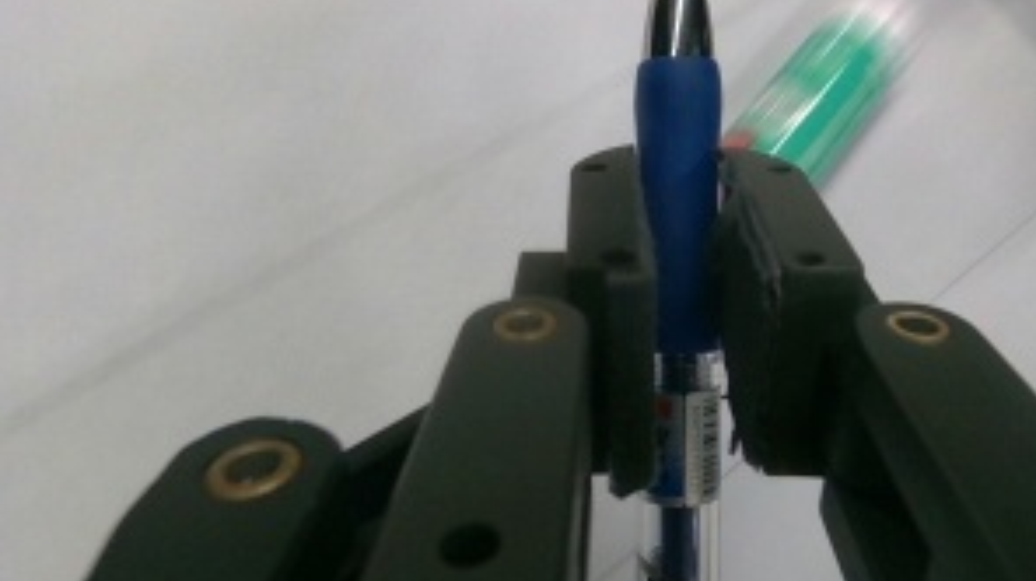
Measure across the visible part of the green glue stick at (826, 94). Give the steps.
Actual size ≈ 2.2 cm
Endpoints: (790, 62), (861, 124)
Size in the image = √((861 − 790)² + (124 − 62)²) = 94 px
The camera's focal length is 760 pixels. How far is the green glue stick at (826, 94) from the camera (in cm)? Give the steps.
Distance = focal length × actual size ÷ size in the image = 760 × 2.2 ÷ 94 = 17.8 cm
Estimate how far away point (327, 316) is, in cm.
16.3
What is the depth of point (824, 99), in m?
0.174
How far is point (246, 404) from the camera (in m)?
0.155
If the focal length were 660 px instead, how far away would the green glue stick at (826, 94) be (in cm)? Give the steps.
Distance = focal length × actual size ÷ size in the image = 660 × 2.2 ÷ 94 = 15.4 cm
